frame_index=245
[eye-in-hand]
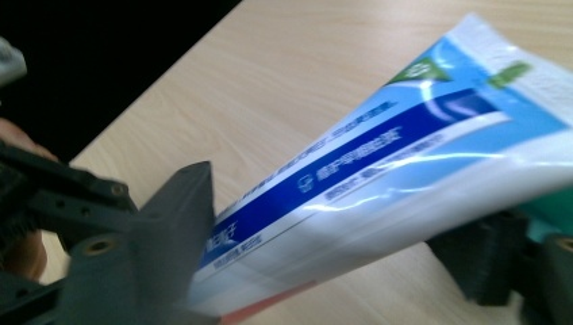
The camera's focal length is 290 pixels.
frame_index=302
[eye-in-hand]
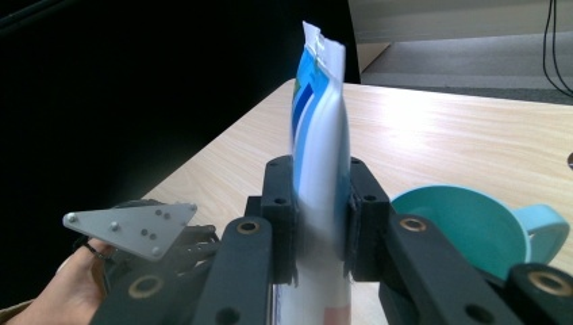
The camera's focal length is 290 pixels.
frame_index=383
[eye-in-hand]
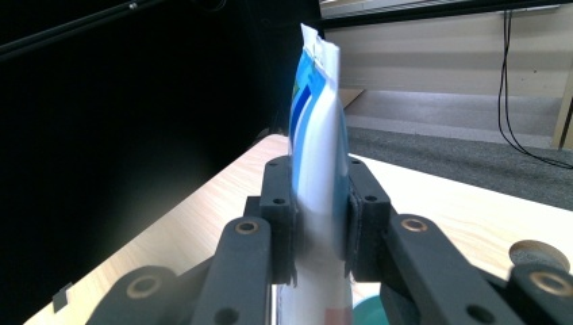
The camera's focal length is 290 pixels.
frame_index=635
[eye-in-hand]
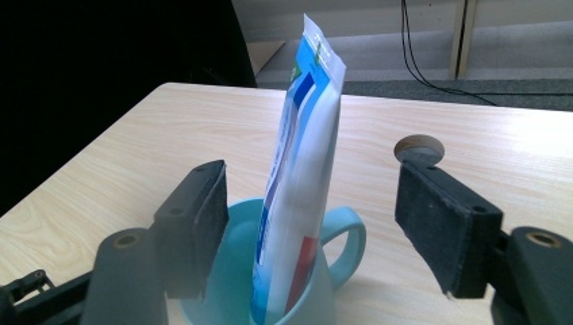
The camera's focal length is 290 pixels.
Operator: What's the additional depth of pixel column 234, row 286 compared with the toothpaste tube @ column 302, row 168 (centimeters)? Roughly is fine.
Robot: 10 cm
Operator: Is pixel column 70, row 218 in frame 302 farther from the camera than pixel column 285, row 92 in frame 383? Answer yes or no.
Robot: No
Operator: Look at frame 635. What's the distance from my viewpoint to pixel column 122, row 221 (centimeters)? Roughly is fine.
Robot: 38 cm
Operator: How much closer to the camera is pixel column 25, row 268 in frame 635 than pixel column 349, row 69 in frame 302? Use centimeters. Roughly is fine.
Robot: 112 cm
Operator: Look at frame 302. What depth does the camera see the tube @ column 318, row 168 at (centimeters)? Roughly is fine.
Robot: 8 cm
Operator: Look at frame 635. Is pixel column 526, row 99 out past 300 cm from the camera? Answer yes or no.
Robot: No
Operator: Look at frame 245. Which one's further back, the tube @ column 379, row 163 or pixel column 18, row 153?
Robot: Pixel column 18, row 153
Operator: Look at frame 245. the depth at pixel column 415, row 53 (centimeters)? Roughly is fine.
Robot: 31 cm
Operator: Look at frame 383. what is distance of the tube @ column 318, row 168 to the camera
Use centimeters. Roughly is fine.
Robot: 8 cm
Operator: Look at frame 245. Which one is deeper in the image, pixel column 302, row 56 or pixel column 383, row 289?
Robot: Pixel column 302, row 56
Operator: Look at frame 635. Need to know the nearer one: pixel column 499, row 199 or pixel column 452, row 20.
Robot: Pixel column 499, row 199
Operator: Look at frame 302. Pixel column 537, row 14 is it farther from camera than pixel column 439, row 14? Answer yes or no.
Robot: No
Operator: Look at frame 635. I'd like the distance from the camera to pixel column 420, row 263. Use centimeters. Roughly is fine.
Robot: 24 cm
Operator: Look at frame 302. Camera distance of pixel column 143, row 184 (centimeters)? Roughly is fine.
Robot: 130 cm
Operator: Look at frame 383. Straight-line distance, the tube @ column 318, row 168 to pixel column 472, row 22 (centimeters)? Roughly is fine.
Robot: 145 cm
